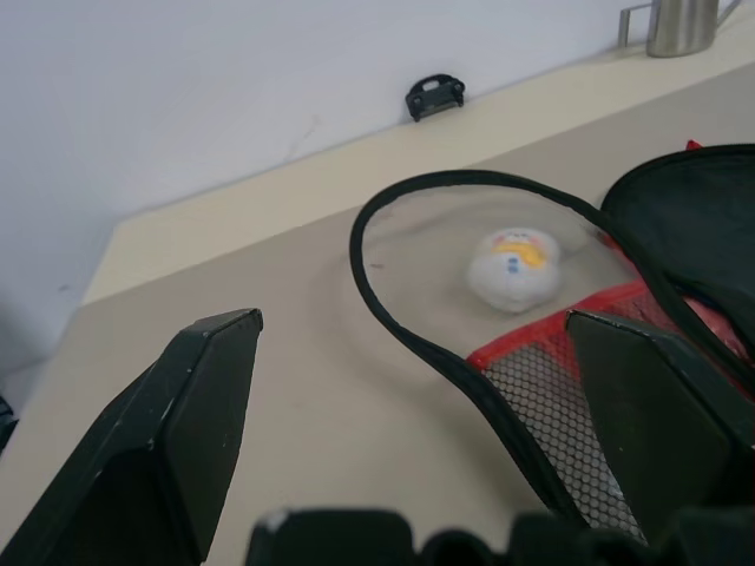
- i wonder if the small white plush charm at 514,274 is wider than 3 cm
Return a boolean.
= True
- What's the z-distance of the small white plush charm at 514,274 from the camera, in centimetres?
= 25.6
